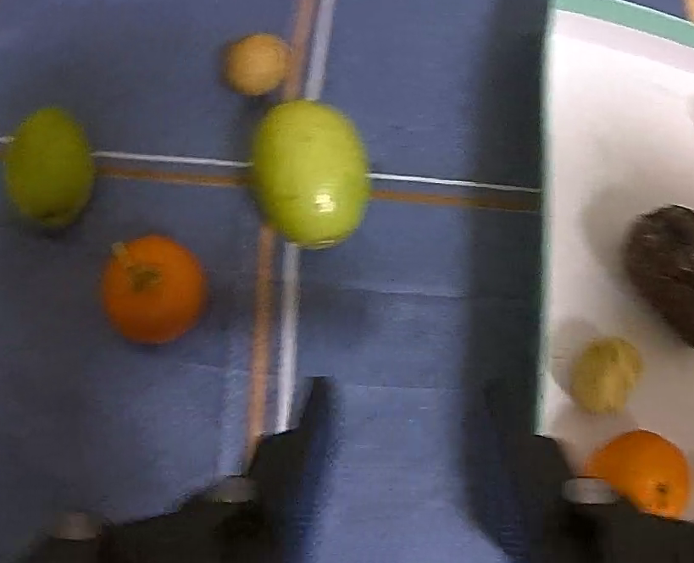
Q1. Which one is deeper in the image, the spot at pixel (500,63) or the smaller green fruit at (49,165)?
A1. The spot at pixel (500,63).

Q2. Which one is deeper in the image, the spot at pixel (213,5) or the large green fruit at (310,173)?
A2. The spot at pixel (213,5).

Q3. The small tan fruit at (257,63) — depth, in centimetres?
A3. 18.8 cm.

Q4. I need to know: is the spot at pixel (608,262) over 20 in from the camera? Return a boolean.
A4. False

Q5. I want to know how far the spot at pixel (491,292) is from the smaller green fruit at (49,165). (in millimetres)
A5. 171 mm.

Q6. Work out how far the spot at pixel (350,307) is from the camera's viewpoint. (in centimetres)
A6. 18.2 cm.

